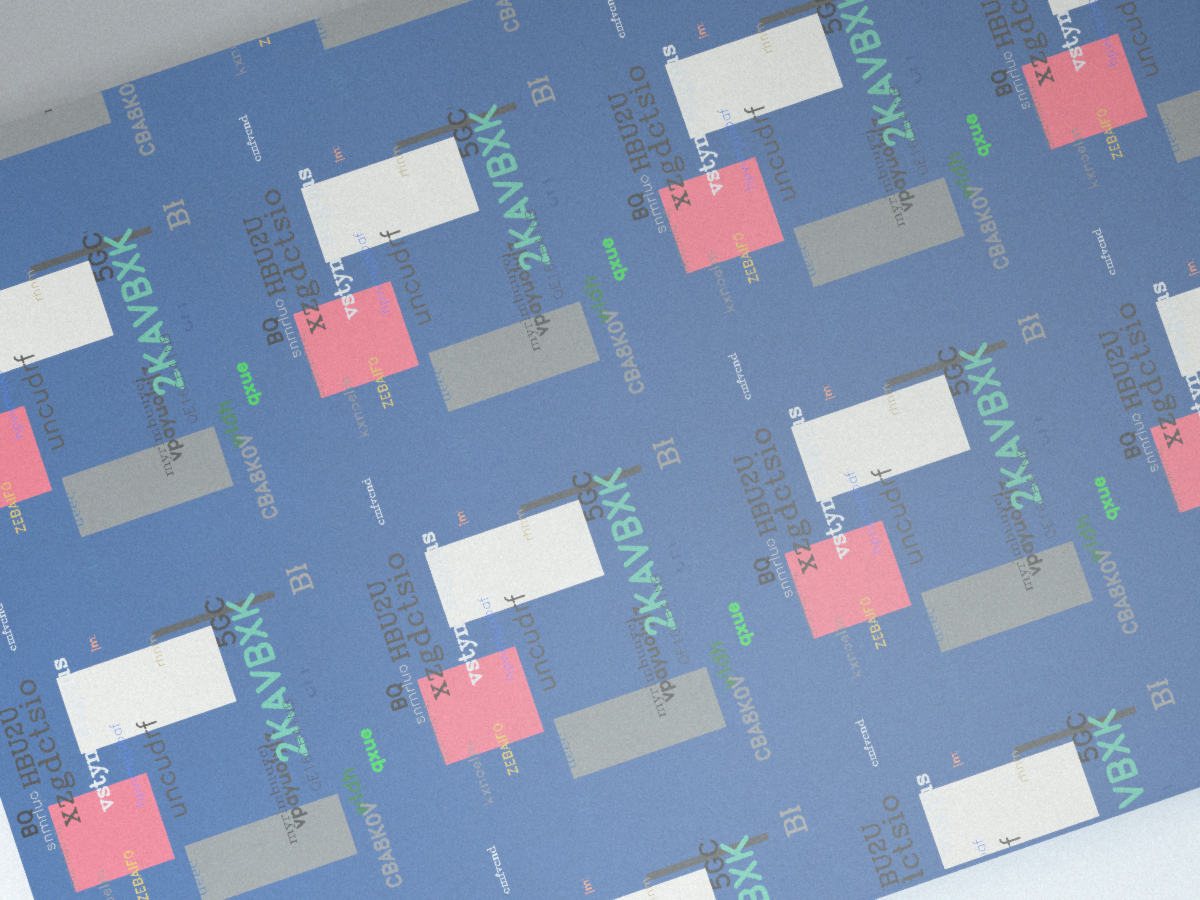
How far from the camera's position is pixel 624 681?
2.198 feet

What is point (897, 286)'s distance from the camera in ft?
2.215

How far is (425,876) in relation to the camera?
26.28 inches

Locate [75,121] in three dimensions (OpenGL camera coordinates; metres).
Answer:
(-0.087, 0.054, -0.677)

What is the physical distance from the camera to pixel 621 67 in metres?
0.678

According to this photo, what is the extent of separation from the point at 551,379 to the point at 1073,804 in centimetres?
11.0

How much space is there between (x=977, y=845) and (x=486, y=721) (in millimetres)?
82

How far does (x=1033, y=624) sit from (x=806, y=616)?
37mm

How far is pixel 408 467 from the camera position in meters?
0.673

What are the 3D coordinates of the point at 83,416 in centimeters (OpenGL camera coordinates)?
(-8.5, 0.5, -67.4)

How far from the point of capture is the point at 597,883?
667mm

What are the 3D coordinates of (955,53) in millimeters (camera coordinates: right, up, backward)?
(59, 66, -678)

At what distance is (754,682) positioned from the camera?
0.670 meters

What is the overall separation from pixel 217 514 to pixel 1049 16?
160 millimetres

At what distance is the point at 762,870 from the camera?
66.8 centimetres

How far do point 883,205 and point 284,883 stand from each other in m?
0.148

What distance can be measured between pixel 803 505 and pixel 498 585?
0.052m

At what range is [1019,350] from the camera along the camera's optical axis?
674 millimetres
